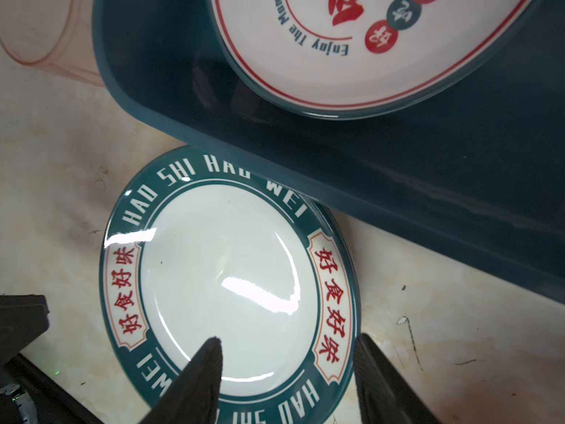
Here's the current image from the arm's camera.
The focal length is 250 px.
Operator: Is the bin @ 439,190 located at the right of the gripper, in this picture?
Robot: yep
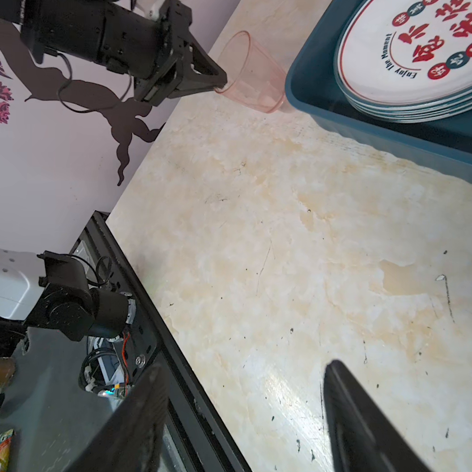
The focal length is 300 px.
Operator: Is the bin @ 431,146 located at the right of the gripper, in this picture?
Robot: yep
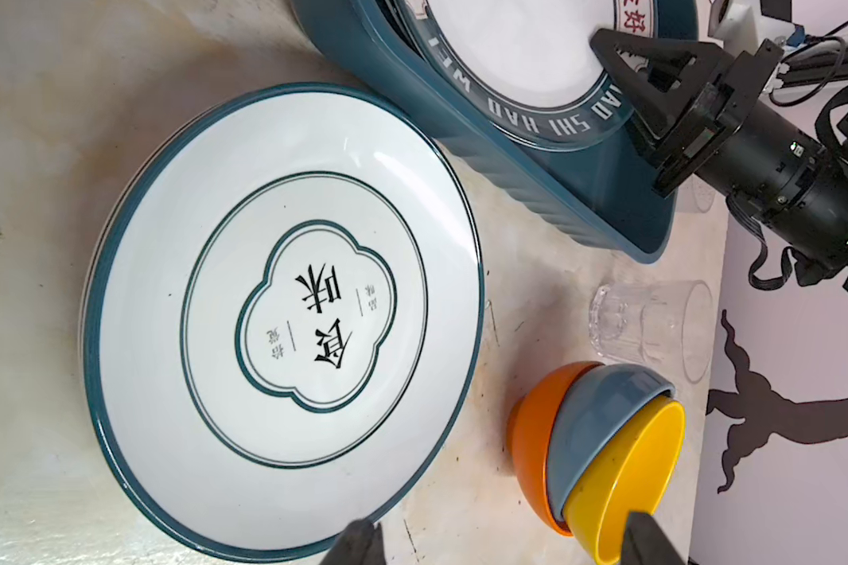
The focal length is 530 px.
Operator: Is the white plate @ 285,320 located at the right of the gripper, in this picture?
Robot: nope
